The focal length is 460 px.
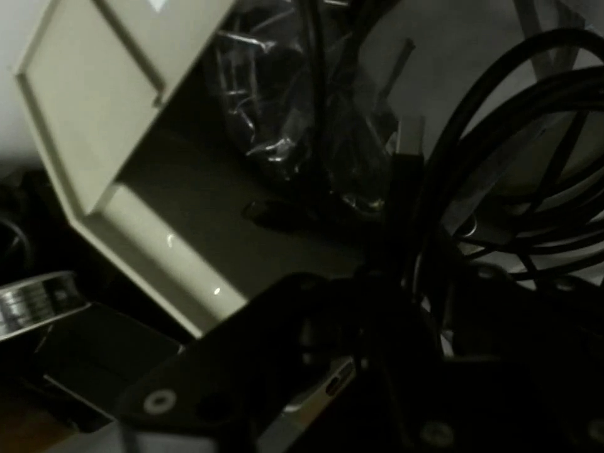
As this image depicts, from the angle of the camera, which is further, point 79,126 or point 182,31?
point 79,126

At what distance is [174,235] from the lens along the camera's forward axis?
5.92 inches

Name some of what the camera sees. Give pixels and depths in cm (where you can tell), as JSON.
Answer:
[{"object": "beige storage bin", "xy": [88, 119], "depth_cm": 14.6}, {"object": "USB plug", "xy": [409, 135], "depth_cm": 15.7}, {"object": "black coiled cable", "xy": [547, 104]}]

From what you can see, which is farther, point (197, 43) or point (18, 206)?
point (18, 206)

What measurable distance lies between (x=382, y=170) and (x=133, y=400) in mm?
149

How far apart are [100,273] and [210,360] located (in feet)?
0.594

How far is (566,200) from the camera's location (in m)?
0.269

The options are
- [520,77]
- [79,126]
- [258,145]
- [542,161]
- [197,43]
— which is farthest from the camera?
[542,161]

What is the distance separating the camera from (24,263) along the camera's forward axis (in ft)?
0.766

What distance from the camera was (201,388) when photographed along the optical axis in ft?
0.277

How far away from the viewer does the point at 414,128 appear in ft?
0.513

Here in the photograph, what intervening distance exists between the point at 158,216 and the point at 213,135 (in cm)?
6.2

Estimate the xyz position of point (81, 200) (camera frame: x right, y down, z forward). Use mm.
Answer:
(-71, -8, 152)

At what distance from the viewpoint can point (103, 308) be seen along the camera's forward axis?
24.4 cm

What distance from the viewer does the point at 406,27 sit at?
208mm

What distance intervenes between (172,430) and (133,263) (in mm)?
83

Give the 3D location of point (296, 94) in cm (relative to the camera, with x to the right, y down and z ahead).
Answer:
(-0.2, -4.9, 17.3)

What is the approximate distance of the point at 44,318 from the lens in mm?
221
